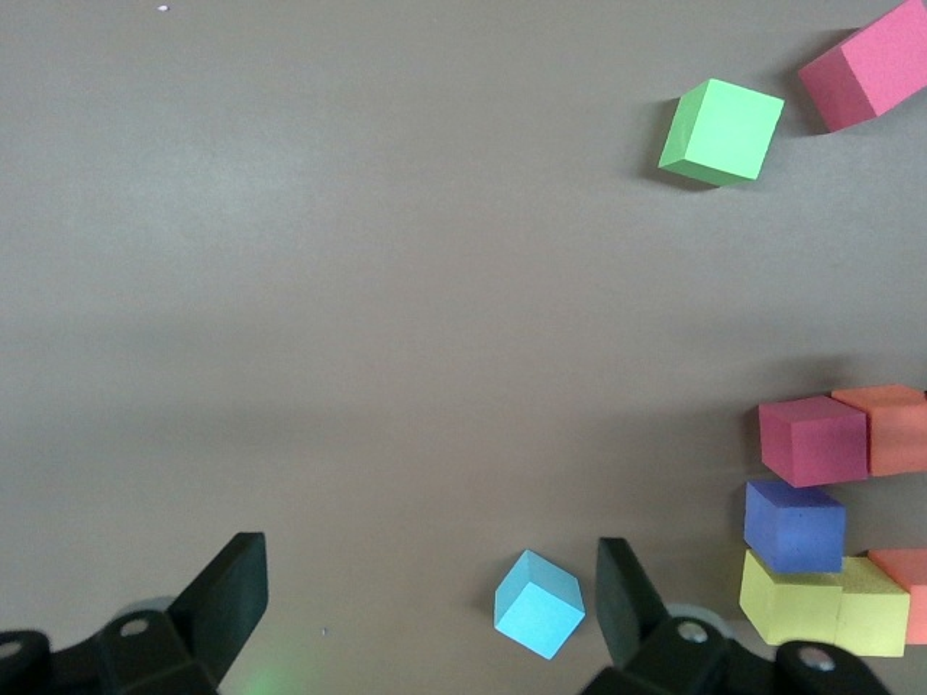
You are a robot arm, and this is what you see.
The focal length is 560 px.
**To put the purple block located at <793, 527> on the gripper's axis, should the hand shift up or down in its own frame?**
down

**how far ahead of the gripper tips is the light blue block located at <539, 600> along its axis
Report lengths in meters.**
0.329

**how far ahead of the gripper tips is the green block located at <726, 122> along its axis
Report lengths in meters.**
0.279

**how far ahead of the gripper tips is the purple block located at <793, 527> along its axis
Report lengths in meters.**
0.310

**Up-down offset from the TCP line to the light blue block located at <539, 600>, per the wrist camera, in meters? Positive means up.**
-0.191

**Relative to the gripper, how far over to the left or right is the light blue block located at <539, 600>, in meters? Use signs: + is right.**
0.075

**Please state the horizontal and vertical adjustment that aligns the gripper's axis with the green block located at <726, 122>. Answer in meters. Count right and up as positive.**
(0.206, 0.215)

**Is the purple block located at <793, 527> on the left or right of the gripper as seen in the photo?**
right

